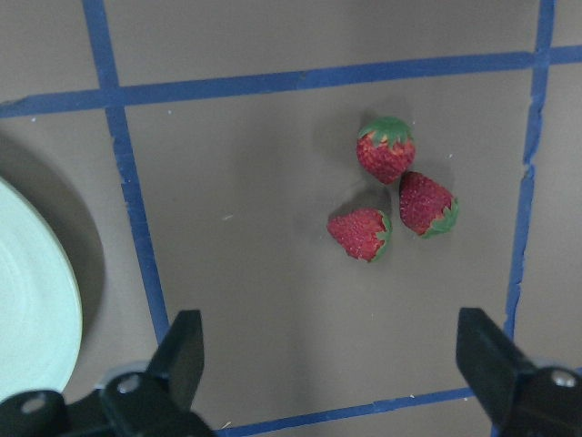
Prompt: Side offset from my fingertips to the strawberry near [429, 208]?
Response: 0.059 metres to the right

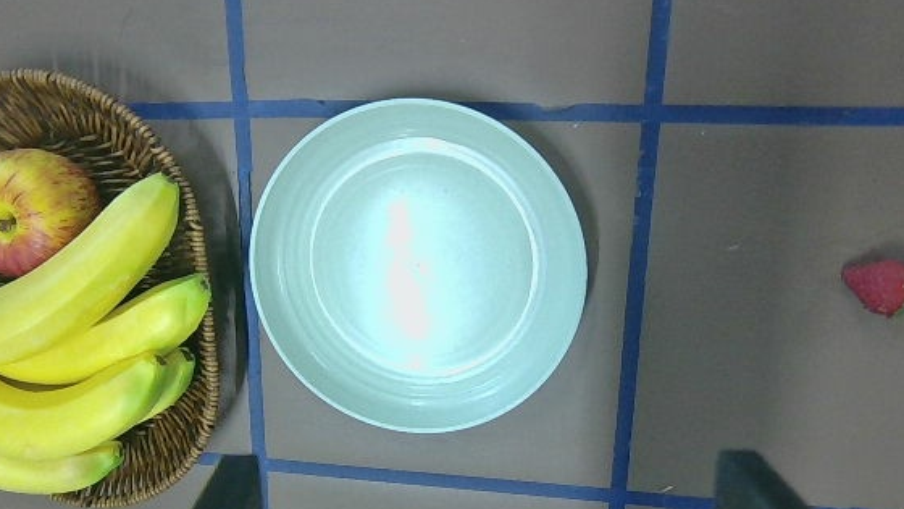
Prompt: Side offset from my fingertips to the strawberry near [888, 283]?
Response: 0.222 metres to the right

